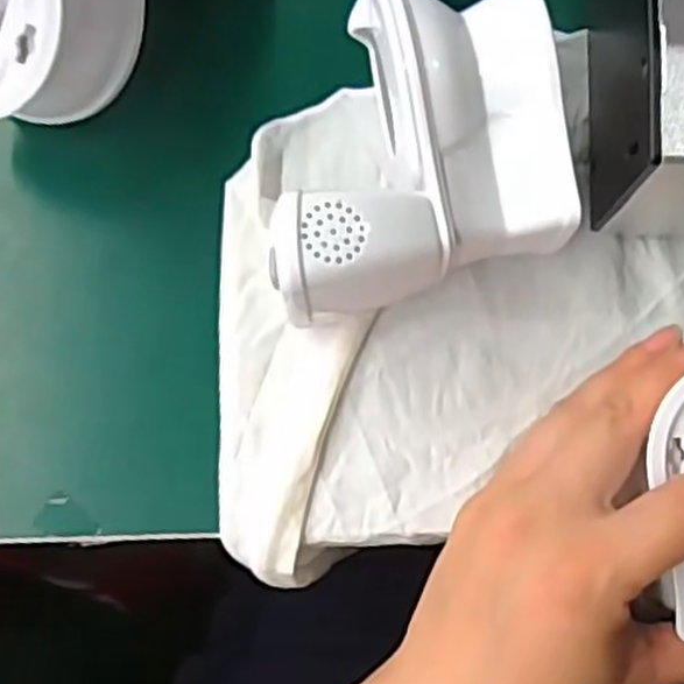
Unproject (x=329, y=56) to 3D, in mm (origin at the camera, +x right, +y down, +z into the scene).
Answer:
(-3, -115, 370)

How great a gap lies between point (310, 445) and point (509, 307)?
88 millimetres

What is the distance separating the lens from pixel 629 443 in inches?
10.27

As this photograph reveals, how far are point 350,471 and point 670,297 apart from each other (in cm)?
13.4

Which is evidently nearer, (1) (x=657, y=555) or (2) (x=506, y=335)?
(1) (x=657, y=555)

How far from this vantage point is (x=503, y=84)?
0.275m

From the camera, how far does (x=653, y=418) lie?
25.9cm

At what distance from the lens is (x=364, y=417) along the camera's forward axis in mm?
315

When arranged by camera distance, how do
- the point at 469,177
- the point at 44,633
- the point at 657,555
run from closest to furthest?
the point at 657,555
the point at 469,177
the point at 44,633

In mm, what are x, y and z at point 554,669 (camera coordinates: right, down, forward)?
(61, 95, 244)

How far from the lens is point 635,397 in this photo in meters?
0.264

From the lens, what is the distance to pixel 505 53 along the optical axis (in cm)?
27.5

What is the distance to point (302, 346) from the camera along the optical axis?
316mm

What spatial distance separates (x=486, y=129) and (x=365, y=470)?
123 mm

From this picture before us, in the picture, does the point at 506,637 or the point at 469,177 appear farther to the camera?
the point at 469,177

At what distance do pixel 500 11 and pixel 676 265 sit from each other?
0.112 metres

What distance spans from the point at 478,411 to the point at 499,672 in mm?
95

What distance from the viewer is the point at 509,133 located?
0.276 m

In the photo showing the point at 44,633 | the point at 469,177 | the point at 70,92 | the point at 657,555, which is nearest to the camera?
the point at 657,555

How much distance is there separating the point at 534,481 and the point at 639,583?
4.7 cm

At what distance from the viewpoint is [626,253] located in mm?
319

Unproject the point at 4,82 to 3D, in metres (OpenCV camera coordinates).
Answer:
(-0.096, -0.075, 0.281)

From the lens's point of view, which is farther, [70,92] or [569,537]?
[70,92]
